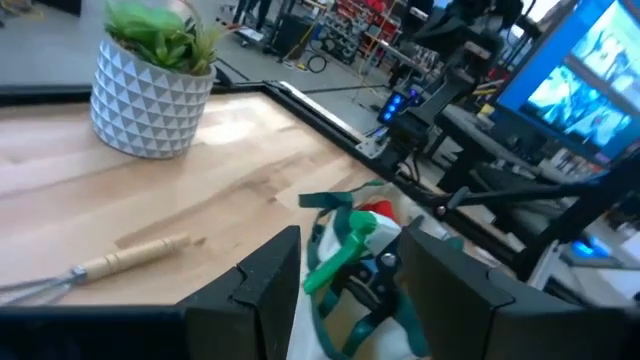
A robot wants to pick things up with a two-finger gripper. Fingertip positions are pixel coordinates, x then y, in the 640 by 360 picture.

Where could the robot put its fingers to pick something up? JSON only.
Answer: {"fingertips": [[124, 247], [139, 276]]}

